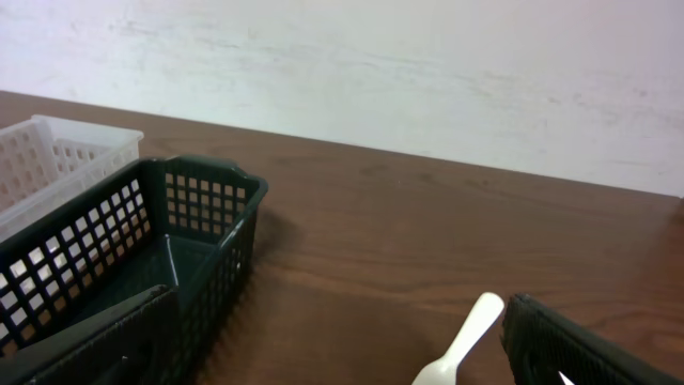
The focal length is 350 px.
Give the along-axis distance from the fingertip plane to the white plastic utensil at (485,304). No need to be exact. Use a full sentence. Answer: Measured along the approach axis, the fingertips are short of the white plastic utensil at (485,304) by 18 centimetres.
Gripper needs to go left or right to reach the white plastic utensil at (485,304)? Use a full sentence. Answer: To grasp the white plastic utensil at (485,304), the jaws have to slide right.
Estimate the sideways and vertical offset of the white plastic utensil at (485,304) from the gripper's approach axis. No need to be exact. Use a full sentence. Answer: In the gripper's frame, pointing the fingers straight at the white plastic utensil at (485,304) calls for a shift of 14 centimetres to the right and 16 centimetres down.
